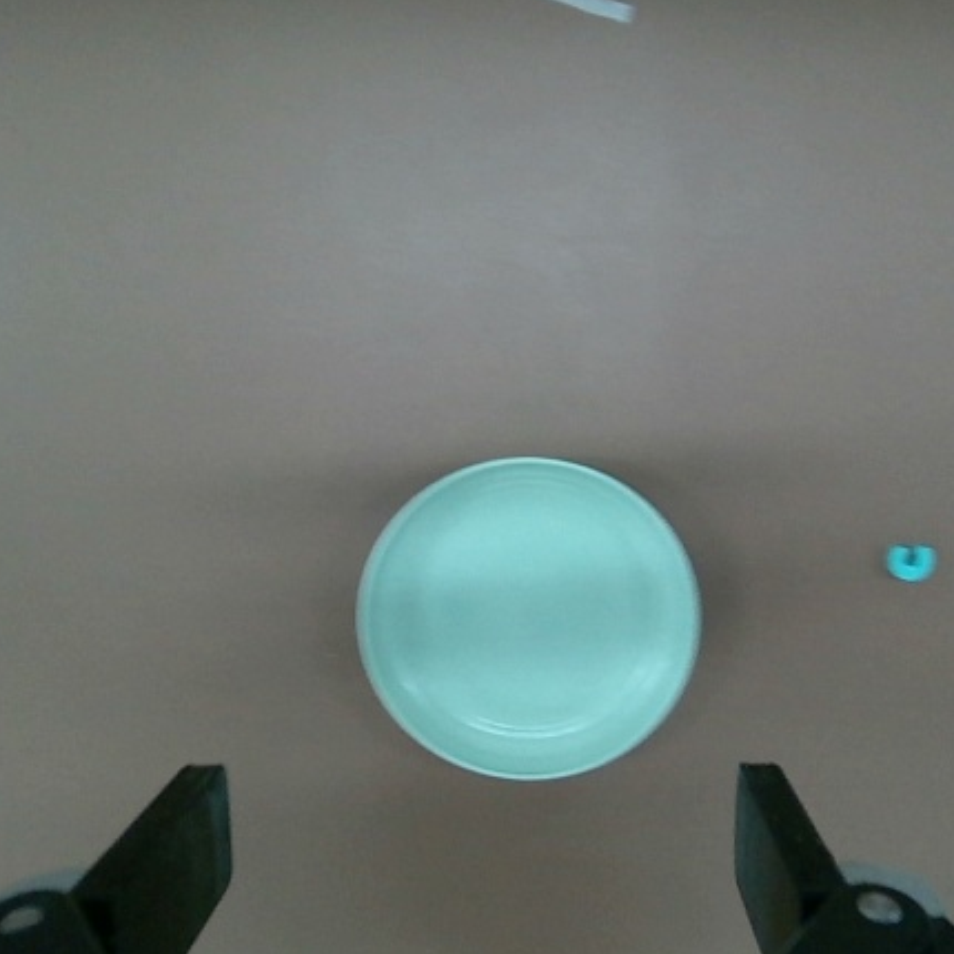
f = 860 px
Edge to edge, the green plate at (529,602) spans 19.9 cm.
